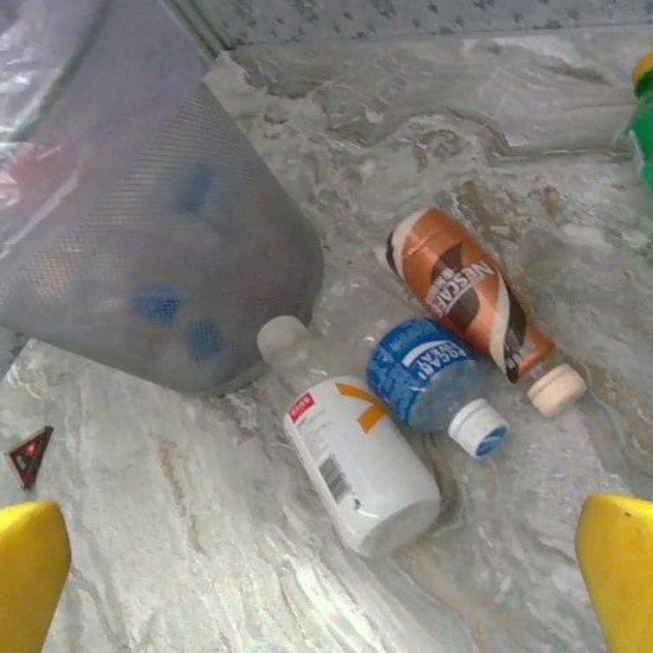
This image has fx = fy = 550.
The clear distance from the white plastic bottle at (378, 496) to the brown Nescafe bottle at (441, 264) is 7 cm.
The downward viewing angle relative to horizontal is 51°.
